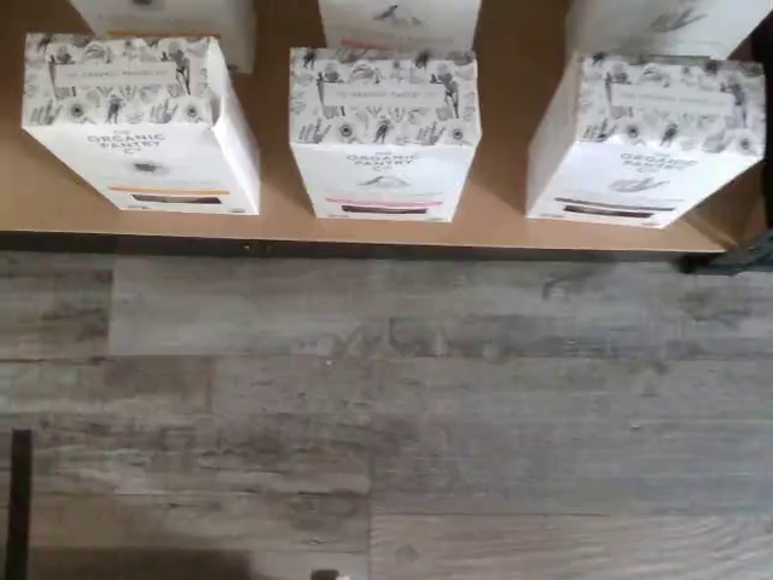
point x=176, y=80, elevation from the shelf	19 cm
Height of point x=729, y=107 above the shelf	19 cm
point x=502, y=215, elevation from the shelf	0 cm
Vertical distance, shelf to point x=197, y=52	19 cm
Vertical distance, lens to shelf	62 cm
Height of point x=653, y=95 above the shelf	19 cm
